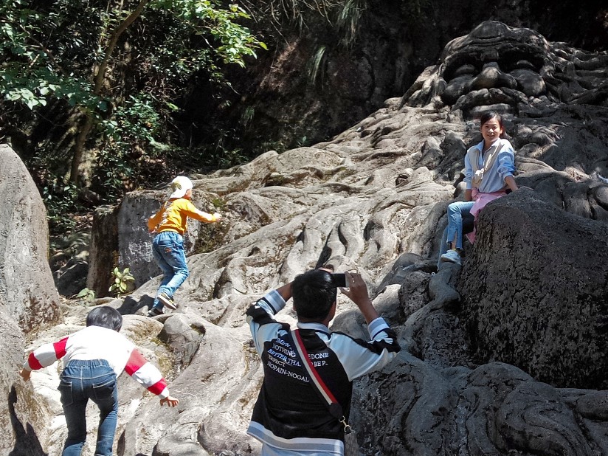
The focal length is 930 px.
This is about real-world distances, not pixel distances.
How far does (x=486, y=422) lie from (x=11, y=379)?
10.3 ft

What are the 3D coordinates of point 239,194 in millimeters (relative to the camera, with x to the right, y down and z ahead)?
(-763, -418, 11536)

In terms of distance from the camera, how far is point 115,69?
14.8 metres

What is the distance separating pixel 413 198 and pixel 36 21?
6788mm

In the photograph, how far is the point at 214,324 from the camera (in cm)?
870

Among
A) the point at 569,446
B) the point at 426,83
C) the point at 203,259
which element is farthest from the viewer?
the point at 426,83

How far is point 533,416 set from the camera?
18.1 ft

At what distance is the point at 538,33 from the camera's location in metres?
13.7

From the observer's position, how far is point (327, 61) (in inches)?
624

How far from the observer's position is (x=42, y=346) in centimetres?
703

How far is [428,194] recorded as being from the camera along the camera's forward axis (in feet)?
33.0

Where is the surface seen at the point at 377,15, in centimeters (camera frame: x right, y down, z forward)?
(129, -370, 1602)

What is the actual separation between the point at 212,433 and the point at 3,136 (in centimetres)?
939

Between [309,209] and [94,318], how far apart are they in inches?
186

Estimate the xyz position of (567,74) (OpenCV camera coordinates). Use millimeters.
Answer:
(3633, -2116, 12418)

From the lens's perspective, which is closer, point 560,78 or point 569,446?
point 569,446

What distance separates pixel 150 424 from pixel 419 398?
206 centimetres

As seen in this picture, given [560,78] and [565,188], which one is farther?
[560,78]

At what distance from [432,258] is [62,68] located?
780cm

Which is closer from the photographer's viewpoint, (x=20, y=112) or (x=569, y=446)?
(x=569, y=446)

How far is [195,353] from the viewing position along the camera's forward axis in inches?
309

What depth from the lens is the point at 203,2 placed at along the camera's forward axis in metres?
12.7

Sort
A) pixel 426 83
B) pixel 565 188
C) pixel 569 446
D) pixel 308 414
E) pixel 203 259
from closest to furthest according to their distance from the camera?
pixel 308 414 → pixel 569 446 → pixel 565 188 → pixel 203 259 → pixel 426 83
